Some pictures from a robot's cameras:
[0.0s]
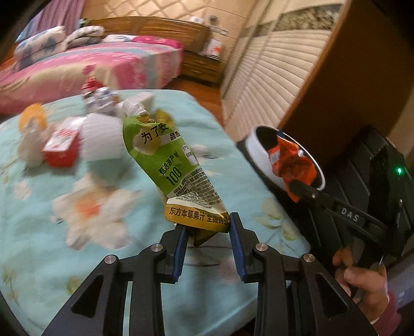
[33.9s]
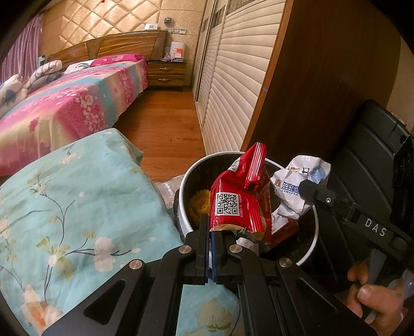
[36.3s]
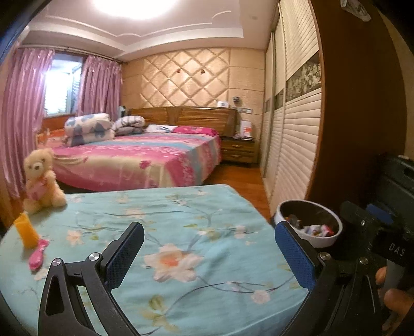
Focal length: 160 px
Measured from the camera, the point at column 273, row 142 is 1.666 m away.
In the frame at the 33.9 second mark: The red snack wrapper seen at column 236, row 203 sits 0.100 m from the camera.
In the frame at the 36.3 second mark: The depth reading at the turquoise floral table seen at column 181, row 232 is 0.336 m.
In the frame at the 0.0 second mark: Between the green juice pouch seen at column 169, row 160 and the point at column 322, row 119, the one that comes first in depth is the green juice pouch seen at column 169, row 160.
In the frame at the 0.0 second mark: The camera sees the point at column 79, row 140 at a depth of 0.179 m.
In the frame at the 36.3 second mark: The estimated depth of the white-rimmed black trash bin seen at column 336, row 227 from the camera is 0.315 m.
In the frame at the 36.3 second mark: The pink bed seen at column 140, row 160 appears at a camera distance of 0.851 m.
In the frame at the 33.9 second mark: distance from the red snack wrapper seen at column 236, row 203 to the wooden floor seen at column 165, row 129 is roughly 1.192 m
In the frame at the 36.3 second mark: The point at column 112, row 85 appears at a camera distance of 2.395 m.
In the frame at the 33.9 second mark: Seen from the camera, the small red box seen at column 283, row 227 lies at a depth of 0.195 m.
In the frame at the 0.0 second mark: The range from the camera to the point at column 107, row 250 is 0.130 m.
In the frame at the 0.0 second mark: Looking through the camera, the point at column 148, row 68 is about 0.812 m away.
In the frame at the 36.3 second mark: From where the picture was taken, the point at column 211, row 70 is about 2.312 m away.
